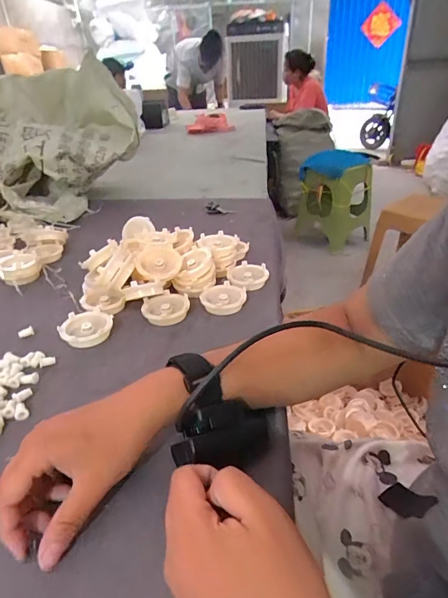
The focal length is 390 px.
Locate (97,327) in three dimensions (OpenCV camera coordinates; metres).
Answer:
(-0.154, 0.035, 0.474)

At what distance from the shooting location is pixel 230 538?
0.194 m

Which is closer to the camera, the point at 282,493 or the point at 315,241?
the point at 282,493

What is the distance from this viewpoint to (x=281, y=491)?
0.995ft

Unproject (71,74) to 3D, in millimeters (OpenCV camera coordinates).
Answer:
(-333, -492, 857)

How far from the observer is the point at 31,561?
0.817 feet

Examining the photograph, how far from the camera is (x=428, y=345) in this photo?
310 mm

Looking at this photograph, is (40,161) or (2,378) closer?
(2,378)

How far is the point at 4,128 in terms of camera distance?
82.2cm

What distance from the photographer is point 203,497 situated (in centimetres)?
21.1

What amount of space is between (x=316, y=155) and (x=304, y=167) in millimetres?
84

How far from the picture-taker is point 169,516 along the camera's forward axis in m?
0.214

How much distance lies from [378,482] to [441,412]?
0.512ft

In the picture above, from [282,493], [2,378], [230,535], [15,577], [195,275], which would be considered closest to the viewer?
[230,535]

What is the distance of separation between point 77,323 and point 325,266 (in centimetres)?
169.4

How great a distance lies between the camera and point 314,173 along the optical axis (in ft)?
6.734

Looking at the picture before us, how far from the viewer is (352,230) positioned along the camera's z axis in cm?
217.6

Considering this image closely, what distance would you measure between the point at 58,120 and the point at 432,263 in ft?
3.081

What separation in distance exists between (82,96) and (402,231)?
1202 millimetres

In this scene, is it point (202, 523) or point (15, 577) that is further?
point (15, 577)

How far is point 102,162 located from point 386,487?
79.0 centimetres

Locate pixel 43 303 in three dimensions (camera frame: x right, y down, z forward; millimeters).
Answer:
(-248, 6, 537)

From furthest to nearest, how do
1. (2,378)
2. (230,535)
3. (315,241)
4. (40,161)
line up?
(315,241) → (40,161) → (2,378) → (230,535)
